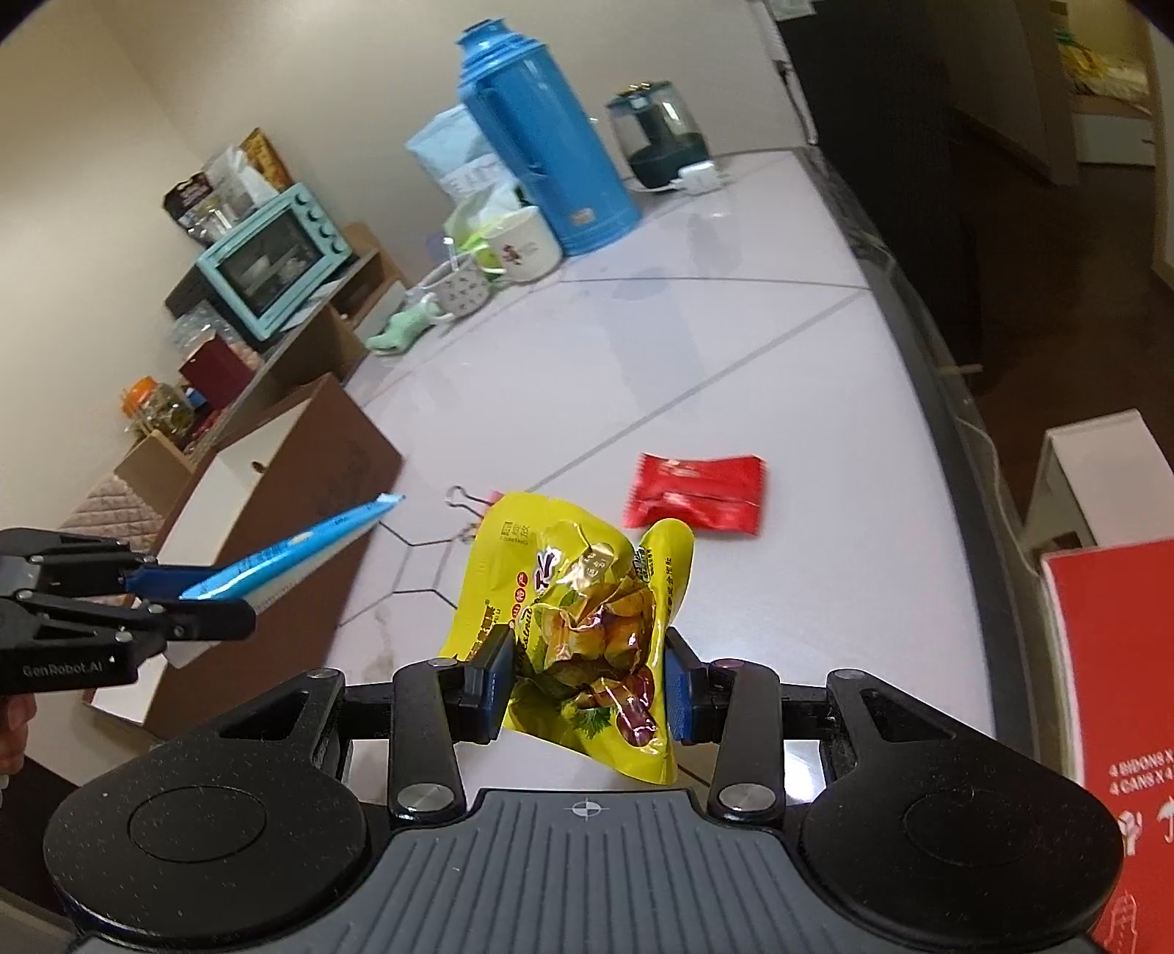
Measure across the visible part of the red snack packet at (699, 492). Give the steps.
Actual span ≈ 7.8 cm
Edges: (632, 488), (762, 496)
Span in the image = √((762 - 632)² + (496 - 488)²) = 130 px
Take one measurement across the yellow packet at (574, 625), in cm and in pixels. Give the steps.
Actual span ≈ 6.2 cm
Edges: (553, 741), (594, 518)
Span in the image = √((594 - 553)² + (741 - 518)²) = 227 px
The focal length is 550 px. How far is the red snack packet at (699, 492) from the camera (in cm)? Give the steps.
Distance = focal length · actual span / span in the image = 550 · 7.8 / 130 = 33.0 cm
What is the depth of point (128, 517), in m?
0.85
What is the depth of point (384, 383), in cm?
69.8
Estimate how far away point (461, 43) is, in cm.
49.3
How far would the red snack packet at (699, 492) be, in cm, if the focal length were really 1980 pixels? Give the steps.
Distance = focal length · actual span / span in the image = 1980 · 7.8 / 130 = 118.8 cm
